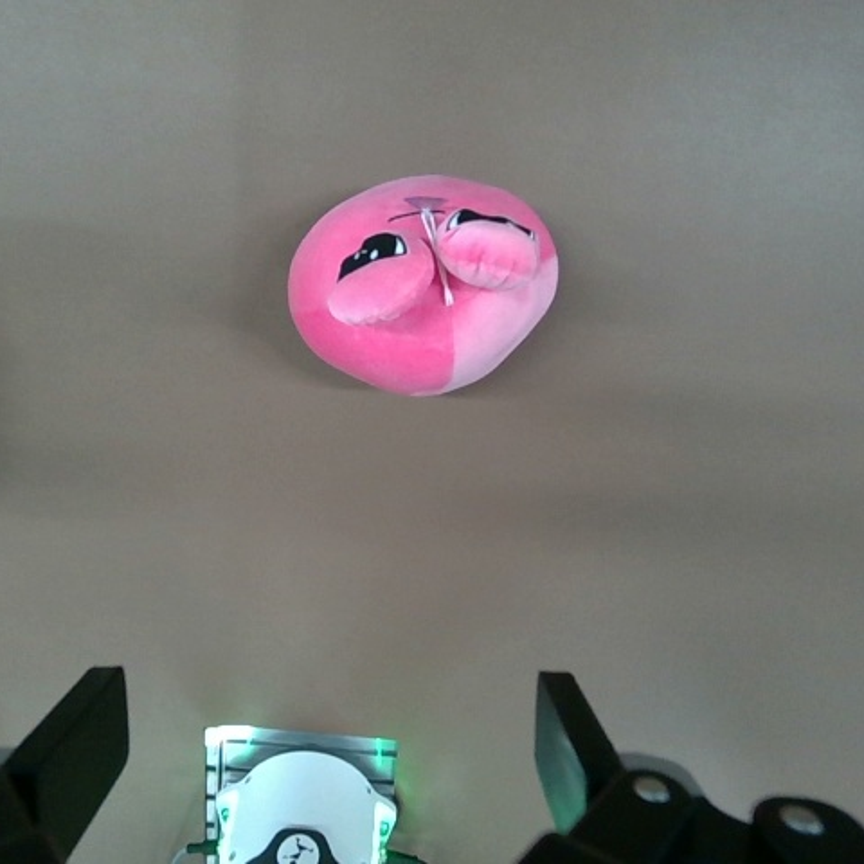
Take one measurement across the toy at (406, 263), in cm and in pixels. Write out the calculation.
Physical span ~ 14.4 cm
Endpoints: (345, 202), (501, 358)
Span in the image = sqrt((501 - 345)**2 + (358 - 202)**2) = 221 px
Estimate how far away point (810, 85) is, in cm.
51.2
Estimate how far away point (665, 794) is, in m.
0.102
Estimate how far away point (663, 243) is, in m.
0.549
